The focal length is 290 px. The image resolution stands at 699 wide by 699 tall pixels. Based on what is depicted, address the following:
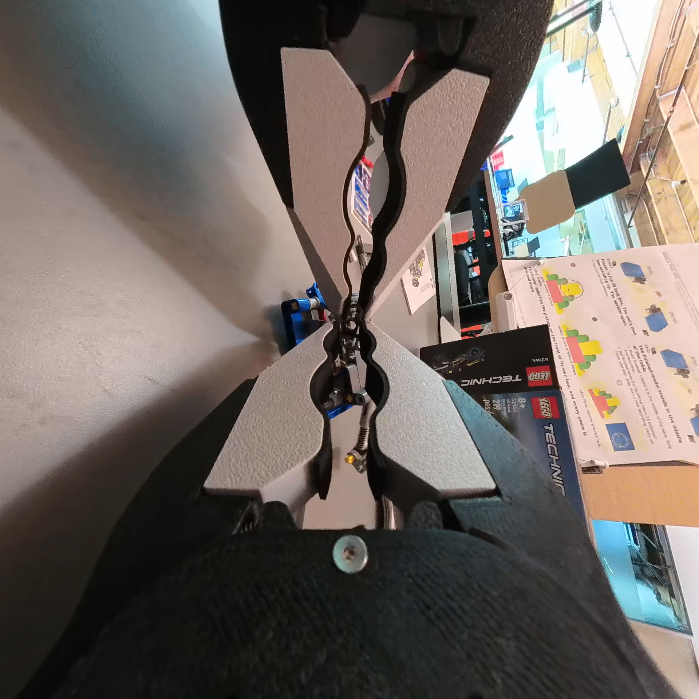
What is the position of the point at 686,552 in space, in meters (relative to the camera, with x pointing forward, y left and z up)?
(4.430, -5.089, -3.071)

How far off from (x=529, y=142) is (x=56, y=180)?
20.629 feet

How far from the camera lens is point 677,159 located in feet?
14.882

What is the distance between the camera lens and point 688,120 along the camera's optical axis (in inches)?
170.32

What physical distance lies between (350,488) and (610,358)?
15.13 inches

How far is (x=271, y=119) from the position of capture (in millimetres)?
89

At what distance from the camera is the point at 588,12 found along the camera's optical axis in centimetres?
299.1

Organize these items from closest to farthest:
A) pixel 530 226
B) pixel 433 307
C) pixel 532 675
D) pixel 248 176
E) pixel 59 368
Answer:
pixel 532 675 < pixel 59 368 < pixel 248 176 < pixel 433 307 < pixel 530 226

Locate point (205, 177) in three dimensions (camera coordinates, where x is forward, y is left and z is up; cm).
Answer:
(14.1, 6.9, 8.3)

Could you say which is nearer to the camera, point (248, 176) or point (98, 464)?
point (98, 464)

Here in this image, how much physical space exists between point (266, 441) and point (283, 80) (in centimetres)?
10.0

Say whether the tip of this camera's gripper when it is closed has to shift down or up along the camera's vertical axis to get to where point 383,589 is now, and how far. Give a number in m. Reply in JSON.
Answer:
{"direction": "down", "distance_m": 0.052}

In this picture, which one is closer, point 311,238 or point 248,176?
point 311,238

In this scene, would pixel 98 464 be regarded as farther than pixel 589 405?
No

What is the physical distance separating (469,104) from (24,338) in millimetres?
151

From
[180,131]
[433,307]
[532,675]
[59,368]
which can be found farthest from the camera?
[433,307]

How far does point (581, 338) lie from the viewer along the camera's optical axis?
38.7 centimetres

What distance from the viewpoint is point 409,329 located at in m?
0.358

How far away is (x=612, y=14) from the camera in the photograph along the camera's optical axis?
13.705ft

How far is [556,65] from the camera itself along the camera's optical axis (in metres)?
4.373

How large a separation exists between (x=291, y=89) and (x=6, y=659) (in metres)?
0.167

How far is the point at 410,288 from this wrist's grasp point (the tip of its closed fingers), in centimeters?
25.0

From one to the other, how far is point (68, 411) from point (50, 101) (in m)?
0.100

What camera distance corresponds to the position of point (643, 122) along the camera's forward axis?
4966 mm

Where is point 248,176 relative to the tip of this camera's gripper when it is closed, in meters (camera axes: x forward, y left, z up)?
(0.013, 0.057, 0.084)

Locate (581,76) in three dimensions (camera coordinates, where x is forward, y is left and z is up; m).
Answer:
(4.411, -3.491, 4.104)

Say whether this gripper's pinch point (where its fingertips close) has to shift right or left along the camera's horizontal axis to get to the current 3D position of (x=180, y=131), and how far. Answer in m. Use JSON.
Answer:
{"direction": "left", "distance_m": 0.077}
